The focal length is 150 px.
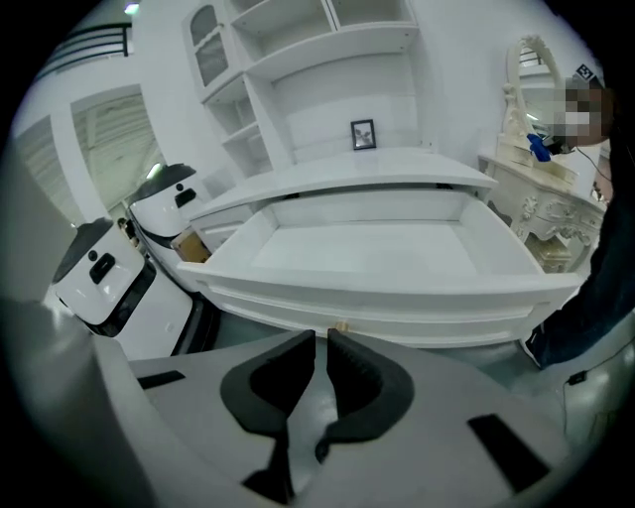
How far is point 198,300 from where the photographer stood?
3.196ft

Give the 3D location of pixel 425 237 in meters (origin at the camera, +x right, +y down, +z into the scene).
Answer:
(0.226, -0.039, 0.286)

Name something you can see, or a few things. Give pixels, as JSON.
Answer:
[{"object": "small knob", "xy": [341, 326]}]

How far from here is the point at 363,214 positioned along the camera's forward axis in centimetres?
36.8

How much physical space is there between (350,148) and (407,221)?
62.7 cm

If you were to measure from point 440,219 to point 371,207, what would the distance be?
0.579ft

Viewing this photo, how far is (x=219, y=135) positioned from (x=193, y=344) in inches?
51.90

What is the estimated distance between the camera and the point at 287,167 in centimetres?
76.1

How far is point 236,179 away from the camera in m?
0.78

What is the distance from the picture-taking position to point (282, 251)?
37.6cm

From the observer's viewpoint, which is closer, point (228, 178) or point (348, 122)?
point (348, 122)

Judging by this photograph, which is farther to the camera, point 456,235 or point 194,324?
point 194,324

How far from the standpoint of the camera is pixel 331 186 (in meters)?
0.31

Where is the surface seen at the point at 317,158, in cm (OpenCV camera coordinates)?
(-2.4, -57.3, 79.1)

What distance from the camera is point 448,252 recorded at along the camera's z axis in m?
0.24

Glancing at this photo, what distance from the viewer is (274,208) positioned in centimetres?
43.9

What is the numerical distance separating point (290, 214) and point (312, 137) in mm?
630

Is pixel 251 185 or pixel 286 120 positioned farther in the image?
pixel 286 120
